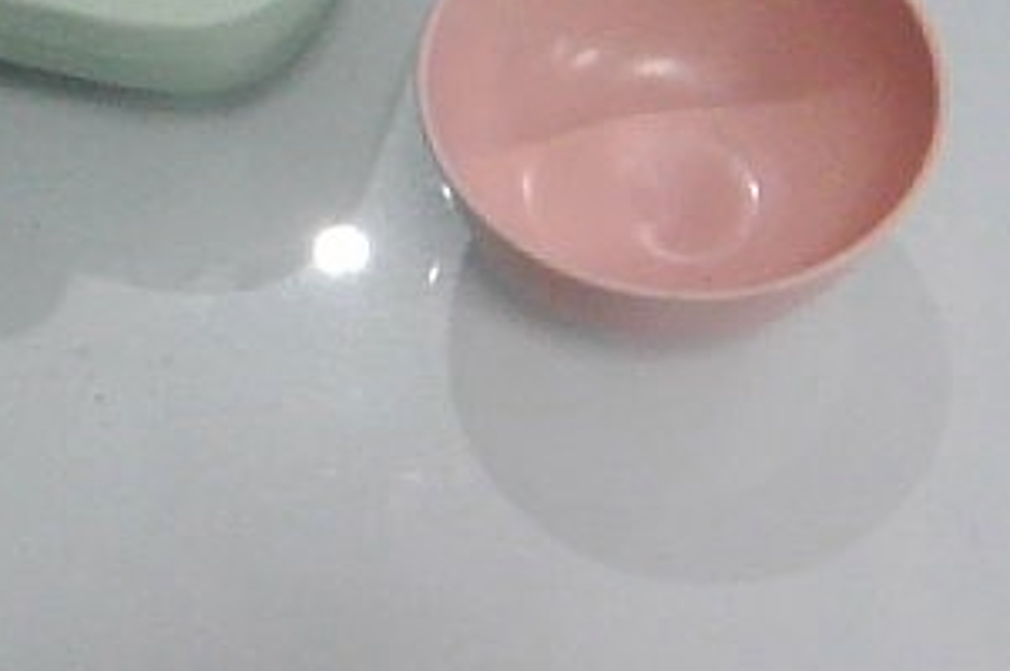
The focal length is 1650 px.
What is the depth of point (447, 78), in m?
0.429
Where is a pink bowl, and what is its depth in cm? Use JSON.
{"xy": [679, 82], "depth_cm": 47.3}
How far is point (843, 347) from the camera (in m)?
0.453
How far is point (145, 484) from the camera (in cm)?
43.2
